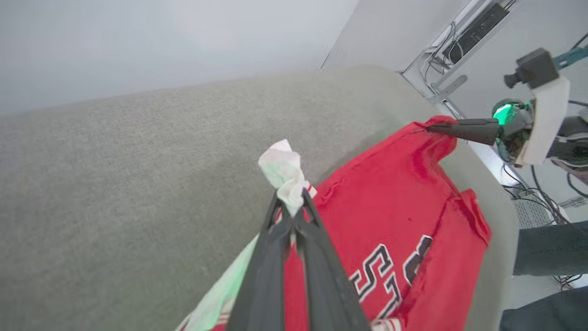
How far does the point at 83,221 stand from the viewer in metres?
0.17

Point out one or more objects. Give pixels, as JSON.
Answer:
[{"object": "cable tray", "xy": [477, 32]}]

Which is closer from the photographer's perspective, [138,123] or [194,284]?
[194,284]

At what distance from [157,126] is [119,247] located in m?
0.13

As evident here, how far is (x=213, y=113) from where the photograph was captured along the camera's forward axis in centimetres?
27.7

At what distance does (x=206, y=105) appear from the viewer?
282 mm

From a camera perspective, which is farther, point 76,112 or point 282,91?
point 282,91

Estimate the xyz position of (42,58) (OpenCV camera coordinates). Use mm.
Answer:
(-312, -125, 265)

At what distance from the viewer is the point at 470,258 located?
0.981 feet

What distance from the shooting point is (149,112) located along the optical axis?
24.9 cm

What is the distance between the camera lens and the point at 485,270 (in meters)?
0.31

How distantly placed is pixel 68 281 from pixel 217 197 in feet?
0.38

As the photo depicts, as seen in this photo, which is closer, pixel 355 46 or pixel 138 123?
pixel 138 123

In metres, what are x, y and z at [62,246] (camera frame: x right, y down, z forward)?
(-0.164, 0.063, 0.154)

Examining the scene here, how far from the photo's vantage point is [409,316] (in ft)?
0.71

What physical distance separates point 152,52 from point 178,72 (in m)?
0.06

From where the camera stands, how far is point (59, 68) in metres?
0.28

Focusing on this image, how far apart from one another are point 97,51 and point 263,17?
0.26 metres
